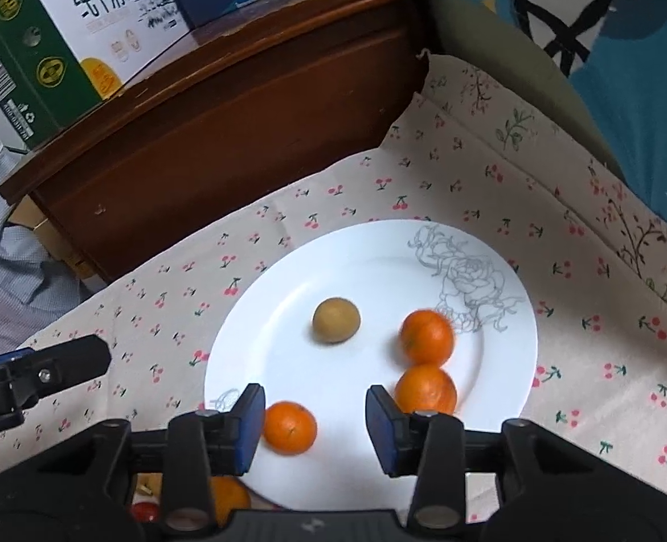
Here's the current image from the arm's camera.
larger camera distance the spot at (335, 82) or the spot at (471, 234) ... spot at (335, 82)
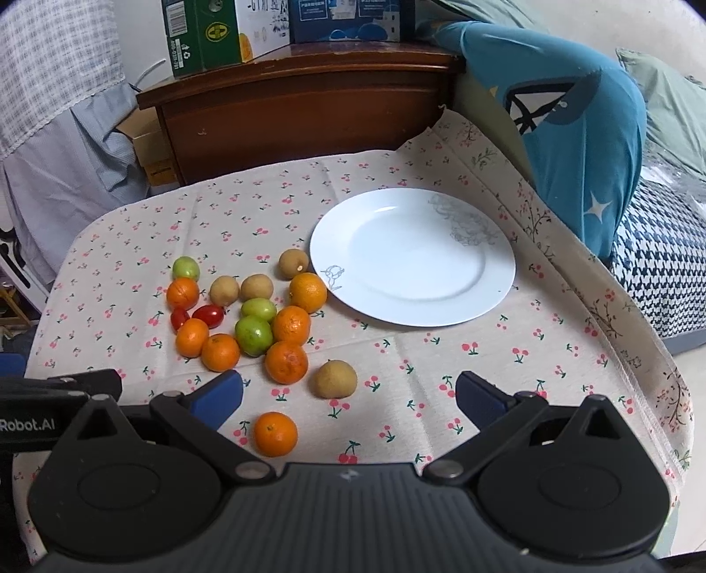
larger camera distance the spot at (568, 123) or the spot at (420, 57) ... spot at (420, 57)
